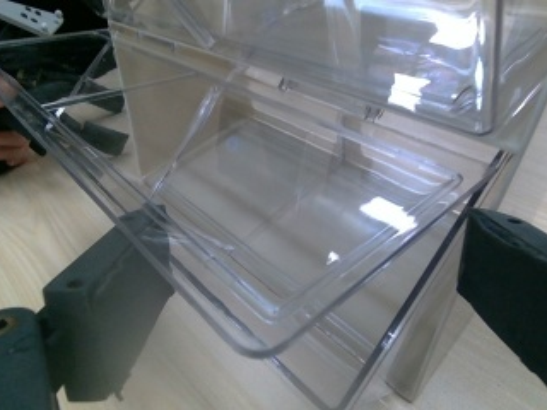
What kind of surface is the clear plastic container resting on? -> The clear container is resting on a light wood-grain surface.
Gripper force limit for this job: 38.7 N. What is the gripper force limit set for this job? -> The gripper force limit is 38.7 N.
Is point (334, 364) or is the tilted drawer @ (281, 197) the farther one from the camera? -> the tilted drawer @ (281, 197)
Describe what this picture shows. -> A clear plastic container with a tilted-open compartment stands on a pale wood-grain surface, with dark gripper fingers on either side.
